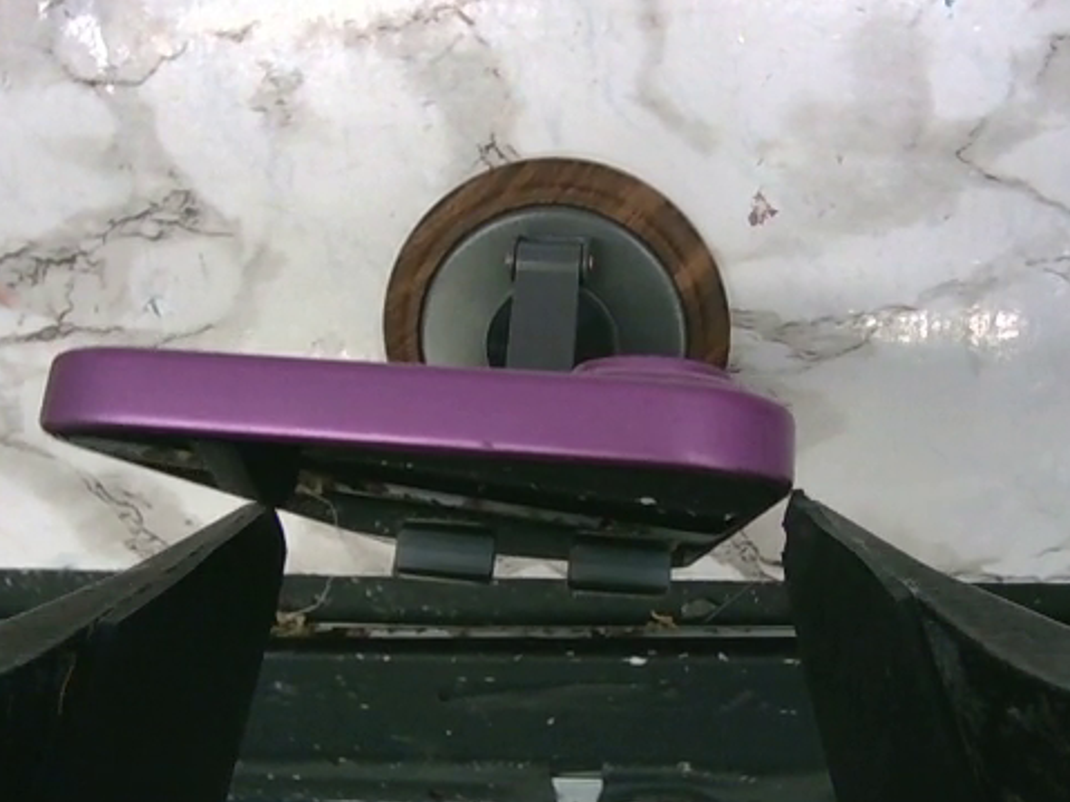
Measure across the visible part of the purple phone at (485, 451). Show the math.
Real span ≈ 6.7 cm
Edge pixels: (43, 427), (792, 468)
Span in pixels = sqrt((792 - 43)^2 + (468 - 427)^2) = 750 px
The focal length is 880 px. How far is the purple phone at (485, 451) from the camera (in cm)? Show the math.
Depth = focal length * real span / span in pixels = 880 * 6.7 / 750 = 7.9 cm
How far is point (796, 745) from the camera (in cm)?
28.0
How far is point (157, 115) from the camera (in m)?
0.235
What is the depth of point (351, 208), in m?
0.238
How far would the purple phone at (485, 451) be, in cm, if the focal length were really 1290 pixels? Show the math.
Depth = focal length * real span / span in pixels = 1290 * 6.7 / 750 = 11.5 cm
